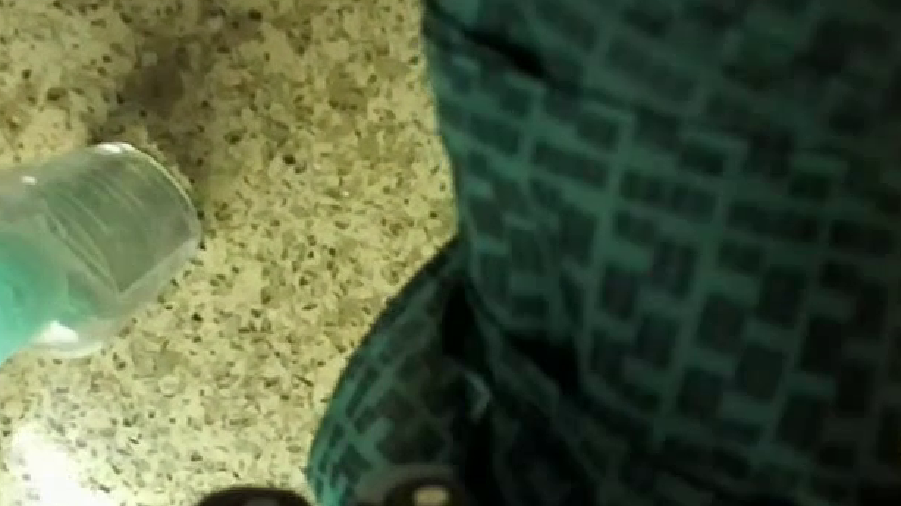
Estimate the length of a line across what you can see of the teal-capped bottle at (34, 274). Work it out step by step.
Real size ≈ 3.8 cm
Endpoints: (8, 171), (56, 355)
Apparent size = sqrt((56 - 8)^2 + (355 - 171)^2) = 190 px
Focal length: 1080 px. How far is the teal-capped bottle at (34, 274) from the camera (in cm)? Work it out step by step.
Depth = focal length * real size / apparent size = 1080 * 3.8 / 190 = 21.6 cm
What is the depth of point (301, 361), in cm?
29.6
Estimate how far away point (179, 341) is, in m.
0.294
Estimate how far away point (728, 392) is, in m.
0.125
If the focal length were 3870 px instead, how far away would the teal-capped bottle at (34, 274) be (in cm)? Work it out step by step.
Depth = focal length * real size / apparent size = 3870 * 3.8 / 190 = 77.4 cm
